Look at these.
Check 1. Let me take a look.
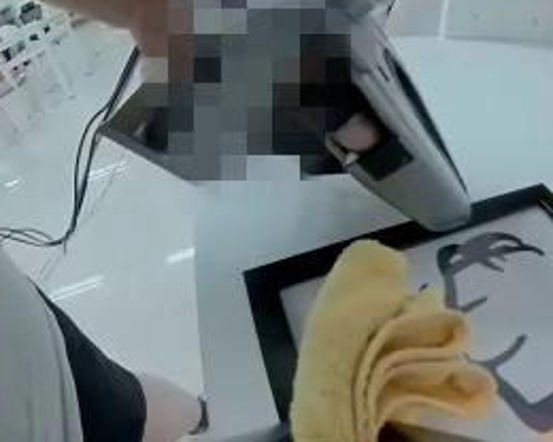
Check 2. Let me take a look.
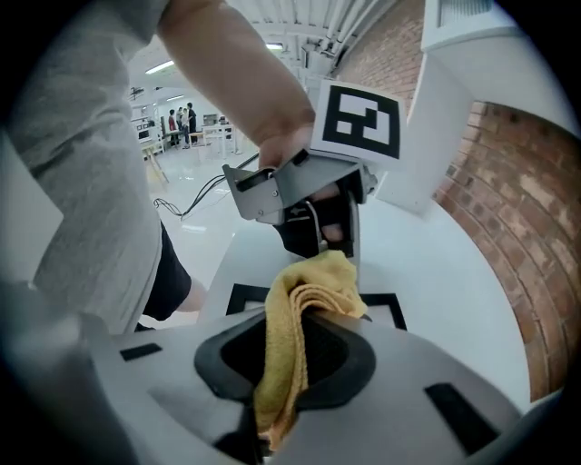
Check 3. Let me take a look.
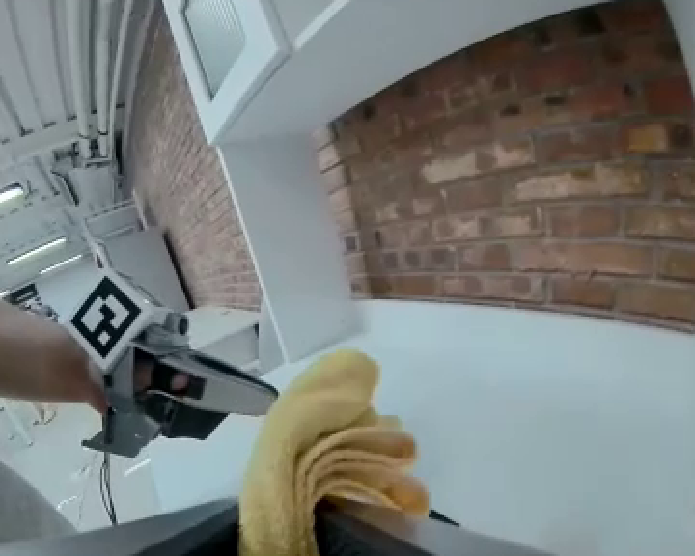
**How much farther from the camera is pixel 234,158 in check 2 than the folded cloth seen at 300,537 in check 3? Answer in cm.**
274.7

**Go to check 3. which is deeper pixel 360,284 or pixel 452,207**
pixel 360,284

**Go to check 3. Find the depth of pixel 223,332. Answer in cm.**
112.6

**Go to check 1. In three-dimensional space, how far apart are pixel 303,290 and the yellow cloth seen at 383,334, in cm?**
6.4

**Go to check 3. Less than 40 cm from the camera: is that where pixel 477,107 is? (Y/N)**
N

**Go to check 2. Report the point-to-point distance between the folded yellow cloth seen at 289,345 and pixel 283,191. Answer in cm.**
10.6

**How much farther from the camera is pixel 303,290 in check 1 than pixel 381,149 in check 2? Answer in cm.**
9.0

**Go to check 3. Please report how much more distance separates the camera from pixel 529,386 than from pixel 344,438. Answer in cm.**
29.8

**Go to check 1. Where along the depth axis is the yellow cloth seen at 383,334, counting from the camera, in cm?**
9.8

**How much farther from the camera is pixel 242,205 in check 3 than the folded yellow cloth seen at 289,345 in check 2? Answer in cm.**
51.1

